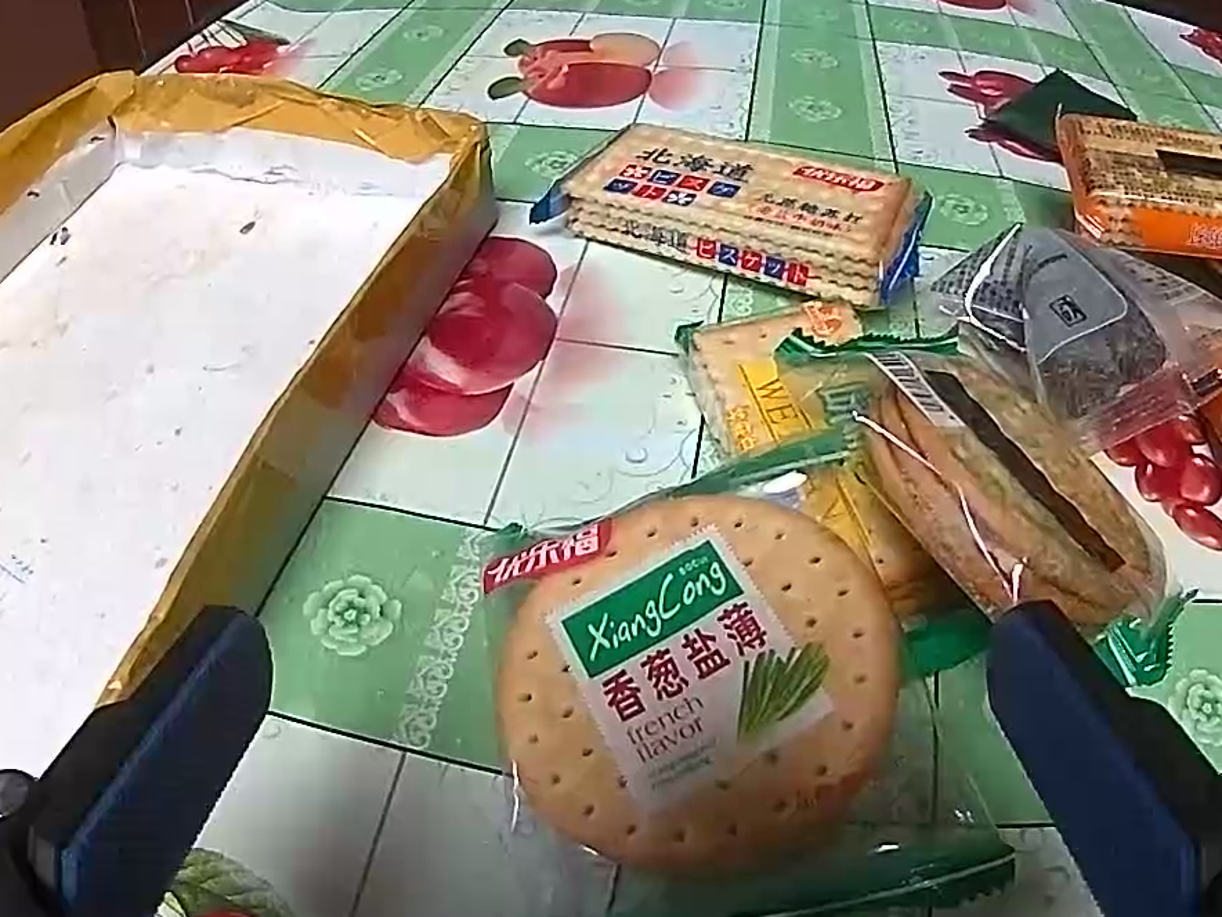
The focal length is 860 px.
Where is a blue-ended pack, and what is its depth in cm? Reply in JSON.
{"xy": [738, 209], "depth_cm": 25.7}
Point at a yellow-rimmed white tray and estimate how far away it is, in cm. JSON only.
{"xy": [21, 407], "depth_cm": 22.0}
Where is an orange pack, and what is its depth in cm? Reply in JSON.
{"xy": [1208, 188], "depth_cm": 22.8}
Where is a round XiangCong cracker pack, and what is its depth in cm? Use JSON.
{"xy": [698, 685], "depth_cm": 14.3}
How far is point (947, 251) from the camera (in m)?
0.281
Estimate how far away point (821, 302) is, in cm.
24.5
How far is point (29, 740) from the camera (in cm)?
14.6
